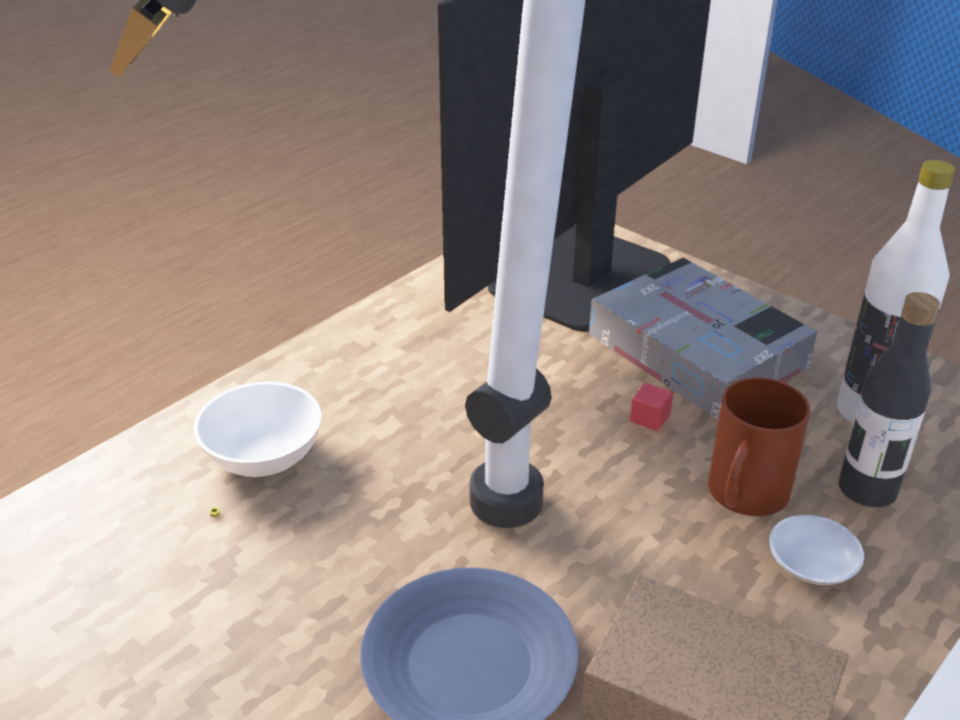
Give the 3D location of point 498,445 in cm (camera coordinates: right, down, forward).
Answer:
(1.8, 8.1, 102.3)

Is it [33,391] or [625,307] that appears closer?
[625,307]

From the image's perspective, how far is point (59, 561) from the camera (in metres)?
1.03

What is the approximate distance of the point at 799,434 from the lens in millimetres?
1032

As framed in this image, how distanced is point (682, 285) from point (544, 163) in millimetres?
541

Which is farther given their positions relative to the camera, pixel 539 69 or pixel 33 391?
pixel 33 391

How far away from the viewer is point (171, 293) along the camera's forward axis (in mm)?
3019

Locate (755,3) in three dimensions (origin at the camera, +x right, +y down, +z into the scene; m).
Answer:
(0.864, -1.118, 3.379)

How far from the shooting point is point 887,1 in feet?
12.63

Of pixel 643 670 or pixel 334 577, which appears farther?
pixel 334 577

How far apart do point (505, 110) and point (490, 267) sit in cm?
18.6

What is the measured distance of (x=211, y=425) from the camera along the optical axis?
1.15 m

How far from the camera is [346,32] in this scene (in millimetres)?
4699

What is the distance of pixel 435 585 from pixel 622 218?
2515mm

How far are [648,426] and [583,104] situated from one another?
15.32 inches

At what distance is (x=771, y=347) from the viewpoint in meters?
1.23

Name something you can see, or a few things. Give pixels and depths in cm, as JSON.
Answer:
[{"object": "bottle", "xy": [891, 409], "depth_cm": 102.2}, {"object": "box", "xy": [699, 332], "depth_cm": 124.9}]

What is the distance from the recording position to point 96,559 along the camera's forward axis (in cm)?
103.6
